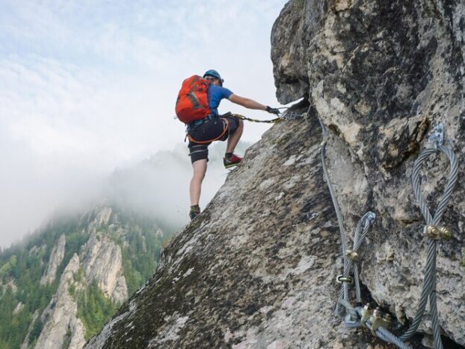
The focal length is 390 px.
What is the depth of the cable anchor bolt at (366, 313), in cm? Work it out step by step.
Endpoints: (363, 306), (365, 325)
True span: about 16.1 cm
Span in pixels = sqrt((365 - 363)^2 + (325 - 306)^2) = 19 px
Depth = focal length * true span / span in pixels = 390 * 16.1 / 19 = 330.5 cm
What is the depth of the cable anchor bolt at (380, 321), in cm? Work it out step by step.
Endpoints: (387, 315), (373, 334)
True span: about 20.4 cm
Span in pixels = sqrt((387 - 373)^2 + (334 - 315)^2) = 24 px
Depth = focal length * true span / span in pixels = 390 * 20.4 / 24 = 331.5 cm
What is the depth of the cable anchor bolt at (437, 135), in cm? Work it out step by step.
Endpoints: (438, 124), (436, 148)
True span: about 18.4 cm
Span in pixels = sqrt((438 - 436)^2 + (148 - 124)^2) = 24 px
Depth = focal length * true span / span in pixels = 390 * 18.4 / 24 = 299.0 cm
